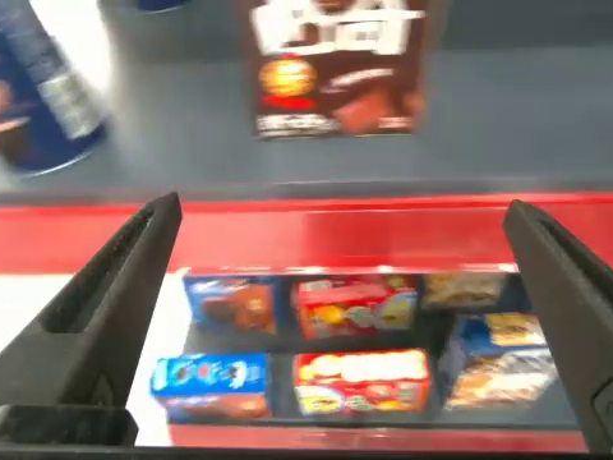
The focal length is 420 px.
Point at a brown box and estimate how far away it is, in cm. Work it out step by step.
Pixel: (335, 70)
Endpoints: (249, 69), (420, 69)
Apparent size = 420 - 249 = 171 px
True size ≈ 8.4 cm
Depth = focal length × true size / apparent size = 420 × 8.4 / 171 = 20.6 cm
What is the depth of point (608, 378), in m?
0.080
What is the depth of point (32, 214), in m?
0.218
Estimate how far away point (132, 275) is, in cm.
9.3
